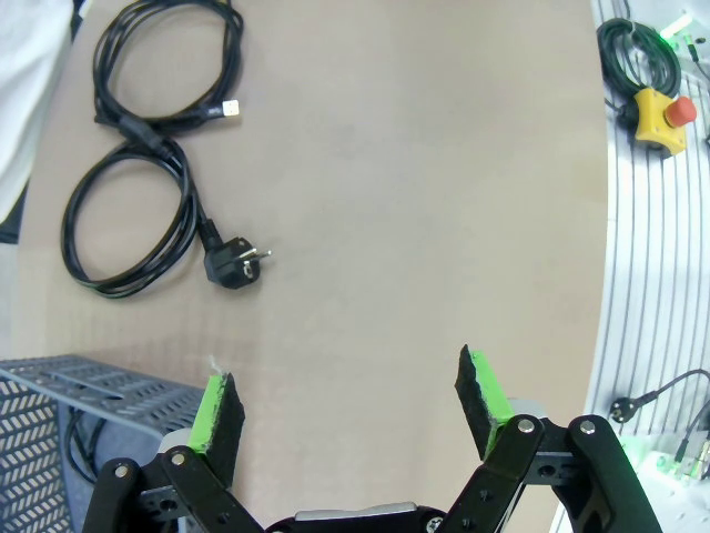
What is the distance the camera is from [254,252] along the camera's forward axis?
30.6cm

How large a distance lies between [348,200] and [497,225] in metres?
0.12

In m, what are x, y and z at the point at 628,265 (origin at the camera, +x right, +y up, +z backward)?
(0.367, 0.009, -0.457)

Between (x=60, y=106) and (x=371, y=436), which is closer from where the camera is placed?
(x=371, y=436)

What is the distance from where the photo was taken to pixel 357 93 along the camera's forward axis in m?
0.33

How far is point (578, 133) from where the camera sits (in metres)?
0.32

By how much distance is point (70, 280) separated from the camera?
33.0 centimetres

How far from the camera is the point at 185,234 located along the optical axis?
0.32 meters

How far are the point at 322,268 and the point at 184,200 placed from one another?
129 millimetres

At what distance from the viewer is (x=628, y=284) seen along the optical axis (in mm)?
456

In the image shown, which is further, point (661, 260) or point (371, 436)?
point (661, 260)

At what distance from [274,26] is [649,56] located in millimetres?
559

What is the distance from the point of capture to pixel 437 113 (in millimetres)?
326

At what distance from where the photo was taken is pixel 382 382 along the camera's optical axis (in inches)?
12.52

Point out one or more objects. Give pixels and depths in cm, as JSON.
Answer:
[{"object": "yellow emergency-stop box", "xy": [653, 110], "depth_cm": 40.5}, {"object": "round black plug", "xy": [231, 264], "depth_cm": 29.4}]

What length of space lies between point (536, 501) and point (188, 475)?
35.1 centimetres

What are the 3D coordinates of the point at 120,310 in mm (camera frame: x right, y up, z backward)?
(-218, -35, -327)

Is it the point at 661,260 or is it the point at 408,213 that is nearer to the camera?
the point at 408,213
